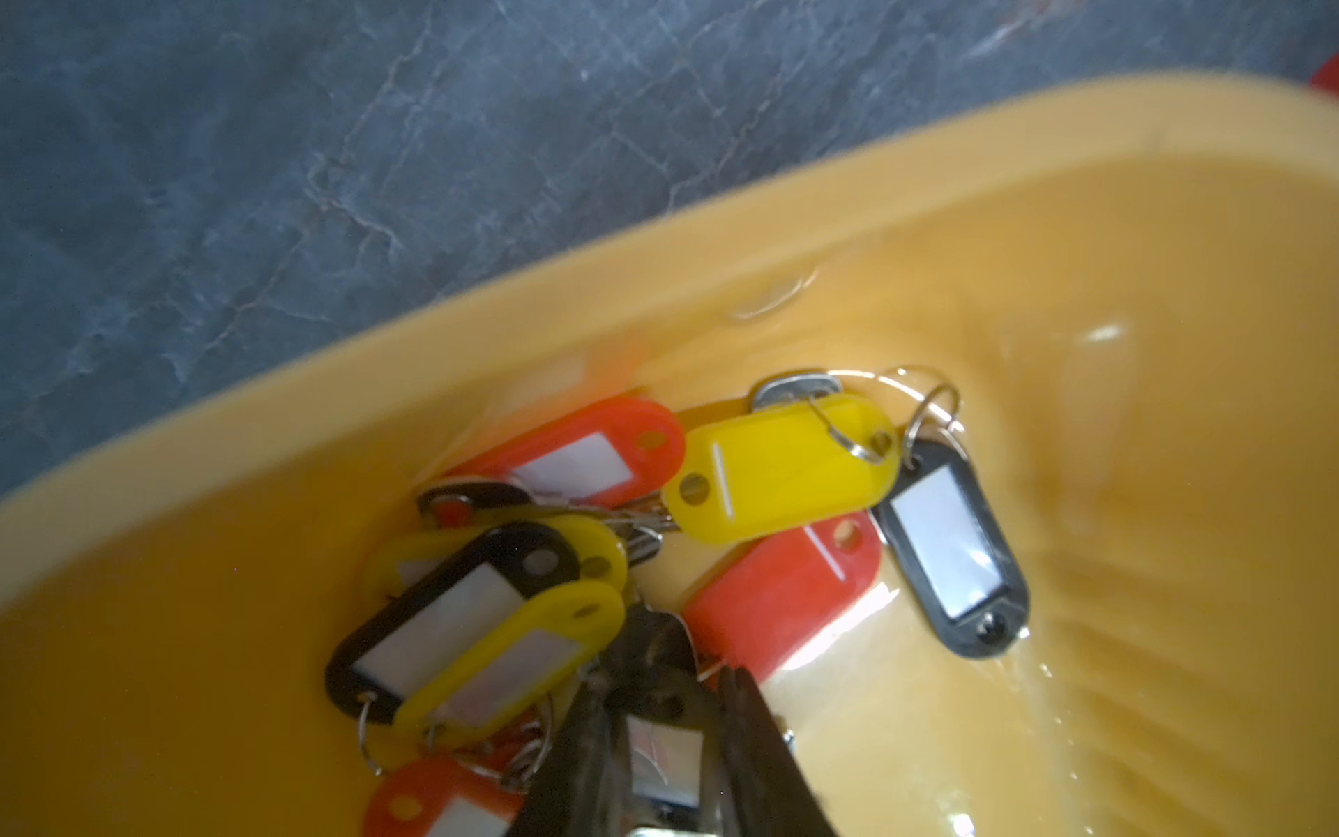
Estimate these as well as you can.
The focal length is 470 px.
what depth is the keys at column 781, row 471 at
Answer: 3.6 inches.
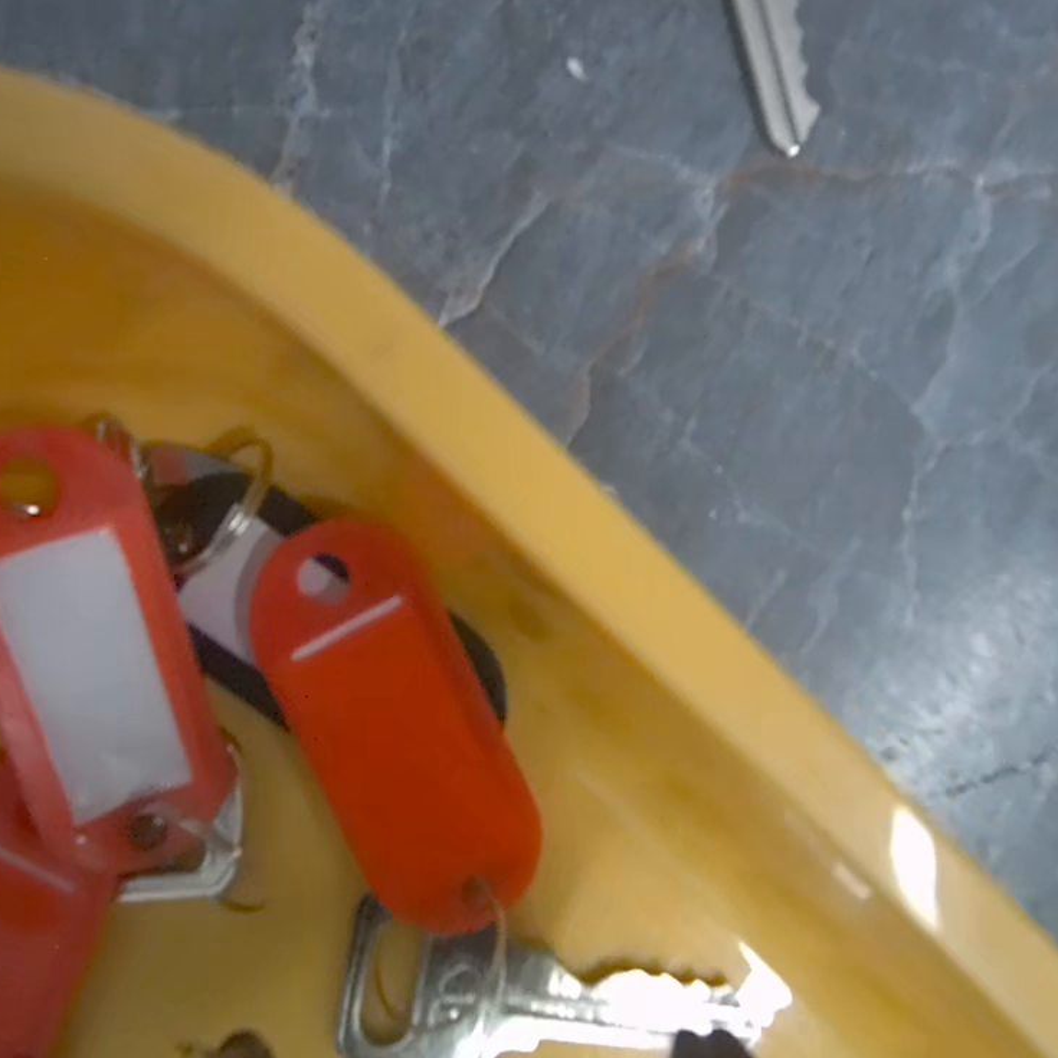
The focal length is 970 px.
what depth is the keys at column 74, row 684 at
Answer: 4.1 inches.
